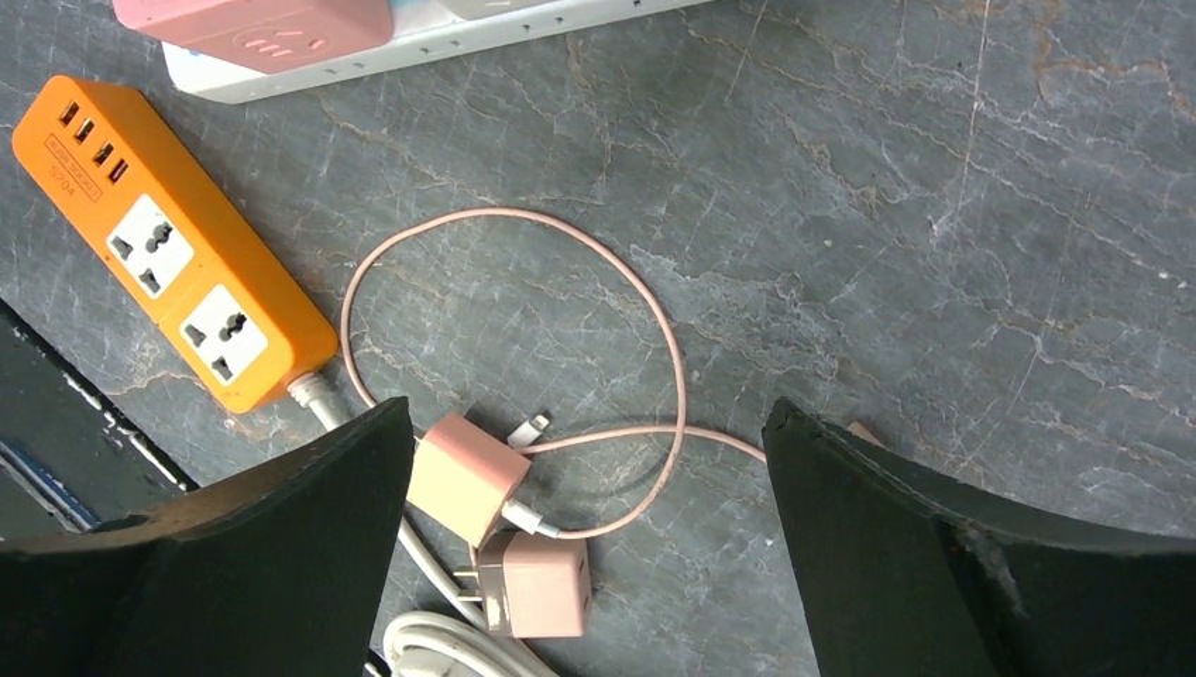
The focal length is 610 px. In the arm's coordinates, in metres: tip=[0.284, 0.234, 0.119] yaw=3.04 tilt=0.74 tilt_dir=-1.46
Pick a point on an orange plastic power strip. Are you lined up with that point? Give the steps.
Orange plastic power strip: pixel (106, 158)
Spot straight below the gripper: (641, 338)
Gap right in the image ≈ -0.229 m
Gap up in the image ≈ 0.076 m
Image right, in the arm's axes = (cos(yaw), sin(yaw)) = (cos(3.04), sin(3.04)) = (-0.995, 0.101)
Image up, in the arm's axes = (-sin(yaw), cos(yaw)) = (-0.101, -0.995)
Move = gap right × image right + gap up × image up = -0.229 × (-0.995, 0.101) + 0.076 × (-0.101, -0.995) = (0.220, -0.099) m
Target = tip + move = (0.284, 0.234) + (0.220, -0.099) = (0.504, 0.135) m
Distance to move = √(0.220² + (-0.099)²) = 0.241 m
Lined up (within 0.02 m)? 0.241 ≥ 0.02, so no
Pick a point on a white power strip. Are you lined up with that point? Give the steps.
White power strip: pixel (433, 35)
Spot straight below the gripper: (641, 338)
Gap right in the image ≈ -0.074 m
Gap up in the image ≈ 0.115 m
Image right, in the arm's axes = (cos(yaw), sin(yaw)) = (cos(3.04), sin(3.04)) = (-0.995, 0.101)
Image up, in the arm's axes = (-sin(yaw), cos(yaw)) = (-0.101, -0.995)
Move = gap right × image right + gap up × image up = -0.074 × (-0.995, 0.101) + 0.115 × (-0.101, -0.995) = (0.062, -0.122) m
Target = tip + move = (0.284, 0.234) + (0.062, -0.122) = (0.346, 0.112) m
Distance to move = √(0.062² + (-0.122)²) = 0.137 m
Lined up (within 0.02 m)? 0.137 ≥ 0.02, so no
